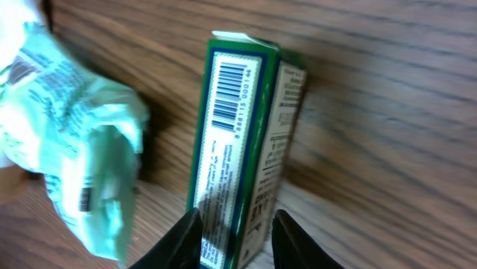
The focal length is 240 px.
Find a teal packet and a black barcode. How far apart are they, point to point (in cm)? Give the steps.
Teal packet: at (75, 115), depth: about 9.8 cm
Black barcode: at (231, 70), depth: about 8.3 cm
Gap in the image plane: about 6.6 cm
Depth gap = 9.8 - 8.3 = 1.5 cm
Total distance = sqrt(gap in the image plane^2 + depth gap^2) = sqrt(6.6^2 + 1.5^2) = 6.8 cm
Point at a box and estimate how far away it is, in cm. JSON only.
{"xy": [254, 74], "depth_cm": 8.0}
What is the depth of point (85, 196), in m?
0.097
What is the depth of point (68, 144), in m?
0.097
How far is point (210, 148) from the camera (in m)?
0.090
